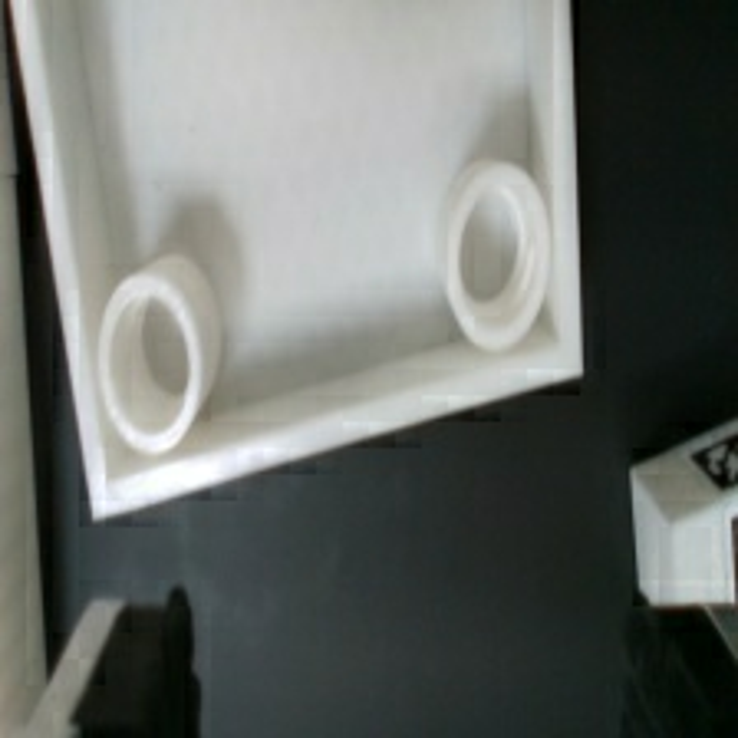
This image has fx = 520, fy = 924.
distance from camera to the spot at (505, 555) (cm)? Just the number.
21.4
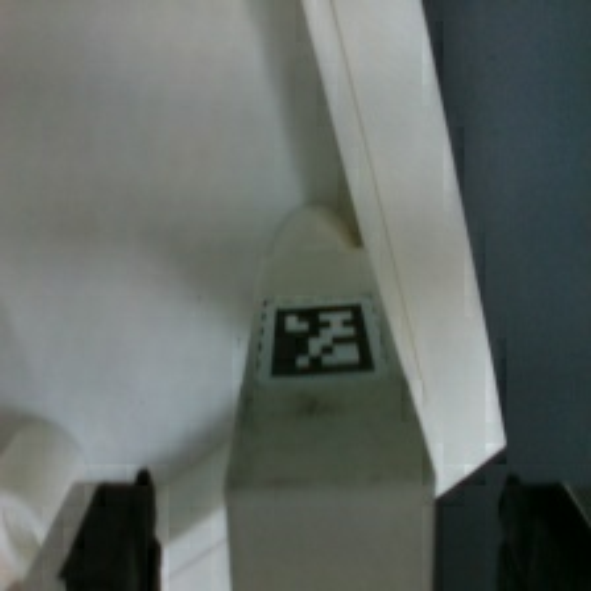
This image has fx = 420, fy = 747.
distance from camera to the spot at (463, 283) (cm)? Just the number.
12.1
